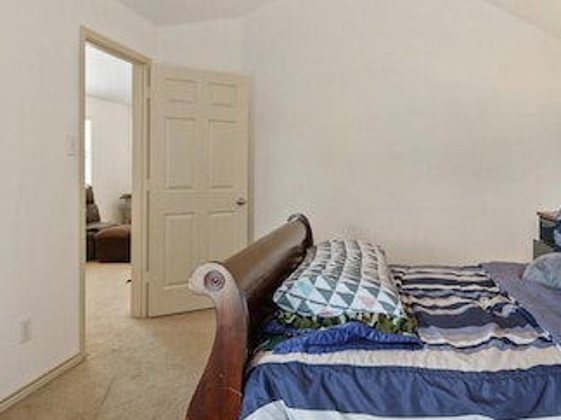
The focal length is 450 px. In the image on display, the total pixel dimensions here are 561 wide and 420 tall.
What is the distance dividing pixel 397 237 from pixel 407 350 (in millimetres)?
2697

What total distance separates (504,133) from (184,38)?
115 inches

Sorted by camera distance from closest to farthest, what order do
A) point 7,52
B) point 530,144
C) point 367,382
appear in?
point 367,382, point 7,52, point 530,144

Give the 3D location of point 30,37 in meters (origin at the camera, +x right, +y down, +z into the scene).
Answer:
(-1.29, -0.94, 2.65)

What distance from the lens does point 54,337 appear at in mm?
2938

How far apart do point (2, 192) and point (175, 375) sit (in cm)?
132

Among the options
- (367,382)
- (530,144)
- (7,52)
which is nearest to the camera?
(367,382)

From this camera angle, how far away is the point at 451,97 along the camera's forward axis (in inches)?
146

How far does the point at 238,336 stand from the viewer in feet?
4.24

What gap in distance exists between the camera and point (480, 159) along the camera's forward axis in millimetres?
3694

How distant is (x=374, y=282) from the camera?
152cm

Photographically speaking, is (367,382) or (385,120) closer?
(367,382)

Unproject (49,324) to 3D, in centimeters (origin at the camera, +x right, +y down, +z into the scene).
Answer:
(-123, 61, 289)

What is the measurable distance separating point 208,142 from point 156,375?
187 centimetres

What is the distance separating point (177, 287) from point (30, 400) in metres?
1.39

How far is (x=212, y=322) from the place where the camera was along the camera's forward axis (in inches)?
149

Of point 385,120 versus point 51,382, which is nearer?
point 51,382

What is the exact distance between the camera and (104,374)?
2937mm

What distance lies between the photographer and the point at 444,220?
3.82m

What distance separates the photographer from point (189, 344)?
3.30 metres

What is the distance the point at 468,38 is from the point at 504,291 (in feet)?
8.77

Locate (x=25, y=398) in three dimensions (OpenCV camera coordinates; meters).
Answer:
(-1.24, 0.94, 2.70)

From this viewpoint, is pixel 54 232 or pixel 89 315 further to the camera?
pixel 89 315
